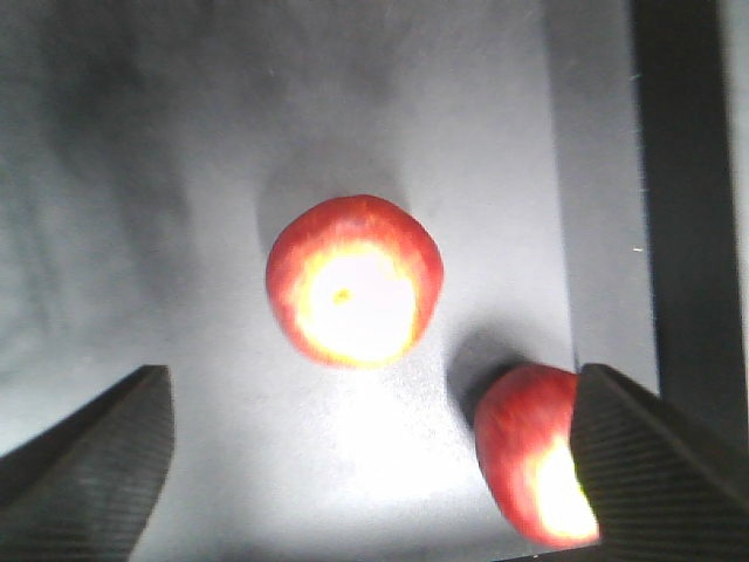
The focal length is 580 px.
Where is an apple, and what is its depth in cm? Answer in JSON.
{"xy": [355, 268], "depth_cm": 21.7}
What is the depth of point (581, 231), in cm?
30.3
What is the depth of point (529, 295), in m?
0.305
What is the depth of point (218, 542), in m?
0.309
